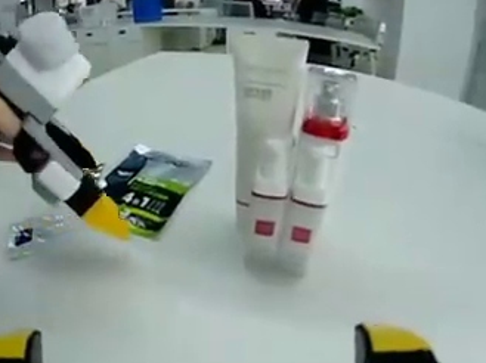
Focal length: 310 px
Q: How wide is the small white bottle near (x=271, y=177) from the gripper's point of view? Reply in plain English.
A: For the small white bottle near (x=271, y=177), the width is 1.1 inches.
